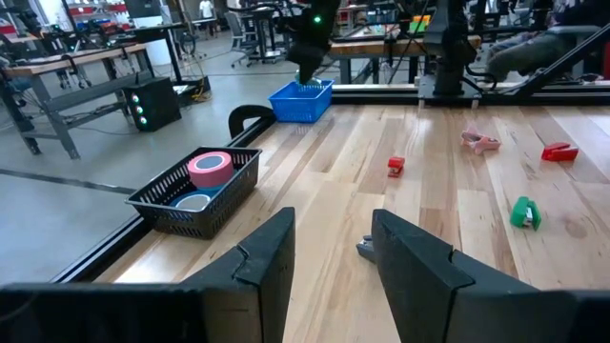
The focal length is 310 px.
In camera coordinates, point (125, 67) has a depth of 11.5 feet.
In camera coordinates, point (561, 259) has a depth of 0.9 feet.
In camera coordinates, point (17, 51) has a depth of 9.6 feet.
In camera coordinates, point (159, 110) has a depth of 10.9 feet.
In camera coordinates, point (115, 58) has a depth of 11.0 feet.
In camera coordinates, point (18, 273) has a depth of 5.2 feet.
